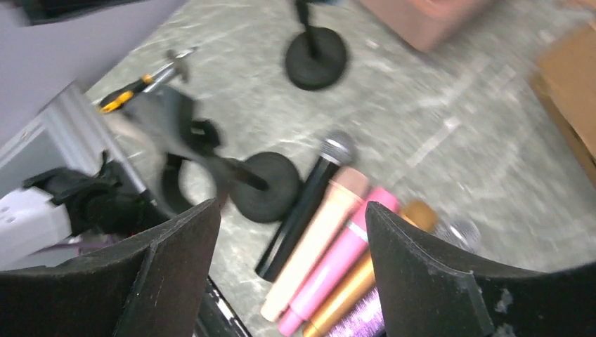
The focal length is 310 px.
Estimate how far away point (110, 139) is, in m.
0.537
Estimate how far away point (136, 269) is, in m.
0.076
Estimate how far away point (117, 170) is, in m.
0.517
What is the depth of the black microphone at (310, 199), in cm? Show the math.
True span ≈ 23.1 cm
Endpoints: (268, 280), (346, 133)
Span in the image = √((346 − 268)² + (280 − 133)²) = 166 px
Distance = focal length × true span / span in the image = 310 × 23.1 / 166 = 43.1 cm
